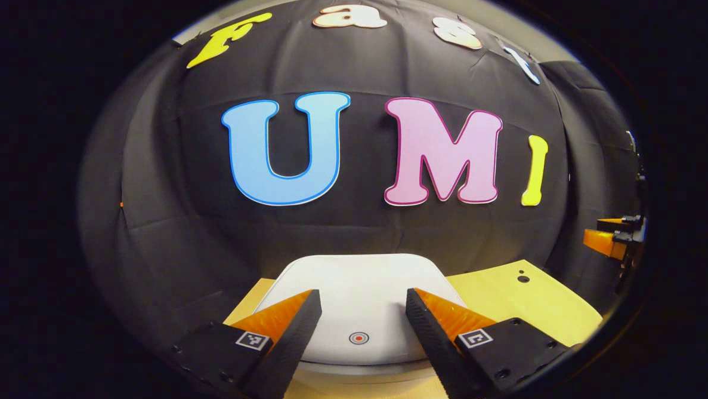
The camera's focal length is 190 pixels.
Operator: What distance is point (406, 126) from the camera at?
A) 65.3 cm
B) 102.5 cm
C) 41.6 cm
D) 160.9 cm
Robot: C) 41.6 cm
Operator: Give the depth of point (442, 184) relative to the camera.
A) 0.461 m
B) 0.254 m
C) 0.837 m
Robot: A) 0.461 m
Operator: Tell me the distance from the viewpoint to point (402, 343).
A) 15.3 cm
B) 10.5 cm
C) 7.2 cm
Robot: B) 10.5 cm
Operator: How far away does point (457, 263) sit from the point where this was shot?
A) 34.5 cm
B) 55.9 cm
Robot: B) 55.9 cm
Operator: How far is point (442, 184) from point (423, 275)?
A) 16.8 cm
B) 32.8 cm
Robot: B) 32.8 cm
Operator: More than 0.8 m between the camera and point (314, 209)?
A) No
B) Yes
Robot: A) No
